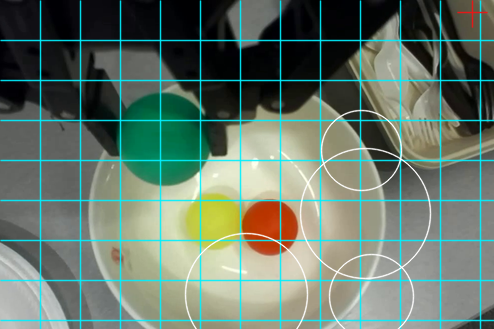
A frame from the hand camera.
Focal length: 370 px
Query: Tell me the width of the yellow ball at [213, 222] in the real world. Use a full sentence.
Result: Measured across, the yellow ball at [213, 222] comes to 3.9 centimeters.
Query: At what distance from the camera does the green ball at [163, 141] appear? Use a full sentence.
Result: The depth at the green ball at [163, 141] is 15.1 centimeters.
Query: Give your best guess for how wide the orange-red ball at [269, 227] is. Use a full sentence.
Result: The physical width of the orange-red ball at [269, 227] comes out to 3.9 centimeters.
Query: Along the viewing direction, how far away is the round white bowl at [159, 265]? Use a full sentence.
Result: The camera is separated from the round white bowl at [159, 265] by 25.5 centimeters.
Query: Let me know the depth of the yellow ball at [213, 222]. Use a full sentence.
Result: The z-distance from the camera to the yellow ball at [213, 222] is 25.2 centimeters.
